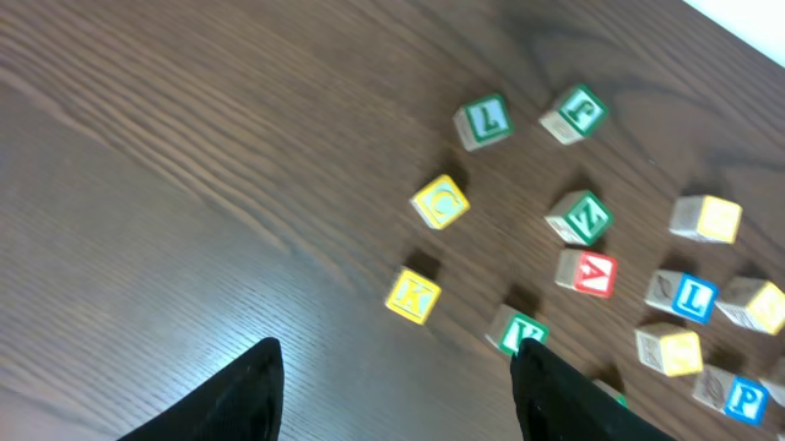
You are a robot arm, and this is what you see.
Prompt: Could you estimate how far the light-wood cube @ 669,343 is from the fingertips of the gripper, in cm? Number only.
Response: 29.6

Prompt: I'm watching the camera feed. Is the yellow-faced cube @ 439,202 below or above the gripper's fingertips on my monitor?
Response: Above

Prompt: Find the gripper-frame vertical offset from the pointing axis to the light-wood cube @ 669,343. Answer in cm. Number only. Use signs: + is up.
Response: -14.2

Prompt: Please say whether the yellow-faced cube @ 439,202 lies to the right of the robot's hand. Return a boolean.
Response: True

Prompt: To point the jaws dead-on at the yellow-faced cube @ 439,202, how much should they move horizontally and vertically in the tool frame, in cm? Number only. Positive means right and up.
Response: (3.3, -4.2)

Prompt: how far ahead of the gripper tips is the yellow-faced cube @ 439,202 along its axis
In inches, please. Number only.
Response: 7.6

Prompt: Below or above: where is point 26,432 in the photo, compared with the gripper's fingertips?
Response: Below

